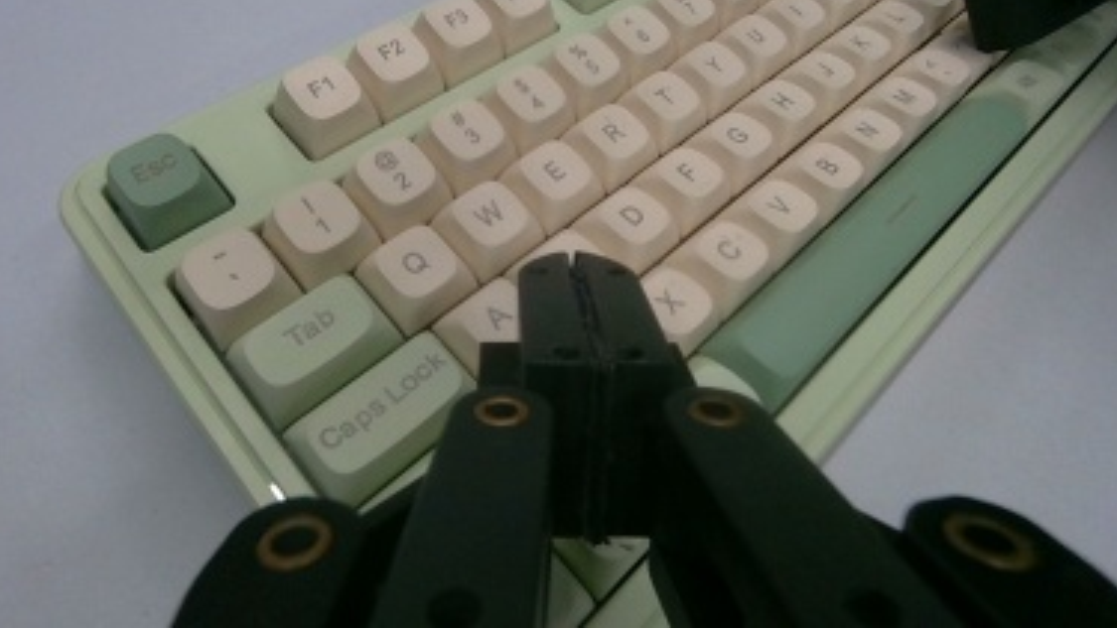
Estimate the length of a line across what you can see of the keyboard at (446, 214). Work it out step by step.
Real size ≈ 24.1 cm
Opposite edges: (84, 253), (1079, 148)
Apparent size = √((1079 − 84)² + (253 − 148)²) = 1001 px
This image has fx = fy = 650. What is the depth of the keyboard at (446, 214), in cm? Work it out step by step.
Depth = focal length × real size / apparent size = 650 × 24.1 / 1001 = 15.6 cm
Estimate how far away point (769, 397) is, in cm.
12.1
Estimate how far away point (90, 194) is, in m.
0.130
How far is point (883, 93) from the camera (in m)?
0.166
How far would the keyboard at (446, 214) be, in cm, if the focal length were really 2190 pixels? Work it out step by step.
Depth = focal length × real size / apparent size = 2190 × 24.1 / 1001 = 52.7 cm
